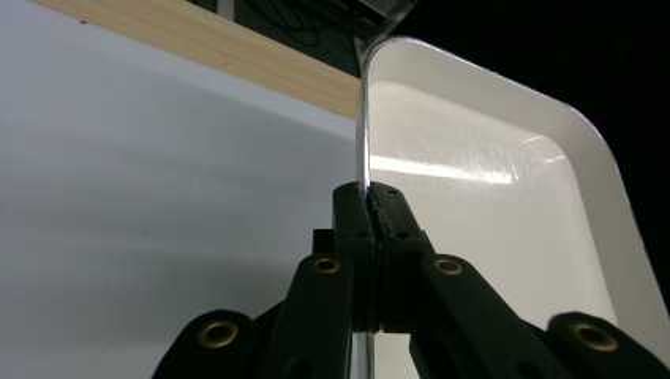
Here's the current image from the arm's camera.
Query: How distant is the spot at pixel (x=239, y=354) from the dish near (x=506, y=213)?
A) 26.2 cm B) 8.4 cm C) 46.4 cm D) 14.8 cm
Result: D
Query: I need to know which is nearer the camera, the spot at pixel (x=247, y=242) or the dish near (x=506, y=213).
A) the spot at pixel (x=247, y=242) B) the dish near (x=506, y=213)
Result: B
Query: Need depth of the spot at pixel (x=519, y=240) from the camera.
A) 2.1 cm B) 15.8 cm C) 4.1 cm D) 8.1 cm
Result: B
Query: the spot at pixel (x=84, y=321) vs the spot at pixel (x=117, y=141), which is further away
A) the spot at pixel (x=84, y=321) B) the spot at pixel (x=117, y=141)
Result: B
